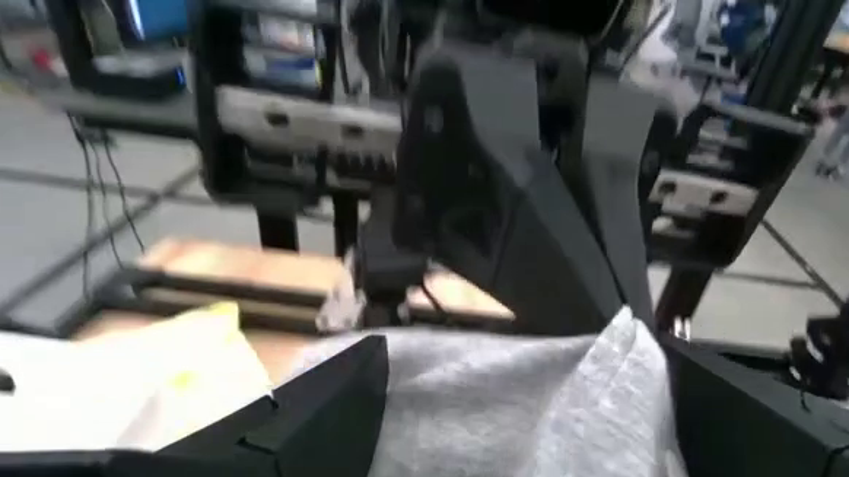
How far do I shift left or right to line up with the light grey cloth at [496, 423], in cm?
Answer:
left: 0.5
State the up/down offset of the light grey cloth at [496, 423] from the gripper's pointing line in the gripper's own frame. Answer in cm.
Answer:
down: 0.4
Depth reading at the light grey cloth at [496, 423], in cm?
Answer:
9.2
